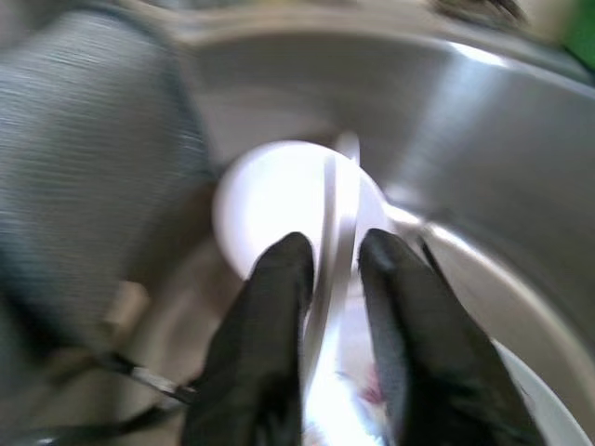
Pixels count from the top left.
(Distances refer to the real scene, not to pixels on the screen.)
[INFO] the spot at (392,264) → the spot at (501,14) length: 29.3 centimetres
[INFO] the spot at (497,95) → the spot at (442,93) length: 3.6 centimetres
[INFO] the spot at (416,230) → the spot at (507,43) length: 15.1 centimetres
[INFO] nearer of the spot at (392,264) and the spot at (507,43): The spot at (392,264)
